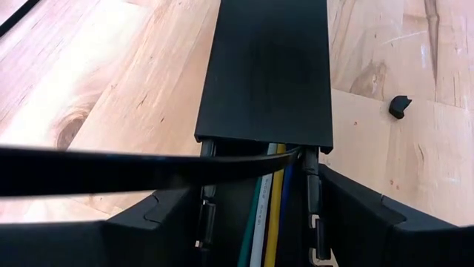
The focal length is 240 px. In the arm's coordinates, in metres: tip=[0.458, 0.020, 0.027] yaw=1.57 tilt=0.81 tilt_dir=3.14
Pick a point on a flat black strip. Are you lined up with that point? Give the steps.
Flat black strip: pixel (111, 170)
Where the gripper would land if it went straight down: (261, 178)
Error right in the picture ≈ -0.032 m
Error up in the picture ≈ -0.019 m (measured parallel to the ground, though from here the point appears above the landing spot)
Picture right, in the arm's axes = (cos(yaw), sin(yaw)) = (cos(1.57), sin(1.57)) = (0.001, 1.000)
Picture up, in the arm's axes = (-sin(yaw), cos(yaw)) = (-1.000, 0.001)
Move = error right * picture right + error up * picture up = -0.032 * (0.001, 1.000) + (-0.019) * (-1.000, 0.001) = (0.019, -0.032) m
Goal = tip + move = (0.458, 0.020) + (0.019, -0.032) = (0.477, -0.012) m
Distance to move = sqrt(0.019^2 + (-0.032)^2) = 0.037 m
Lined up (within 0.02 m)? 0.037 >= 0.02, so no
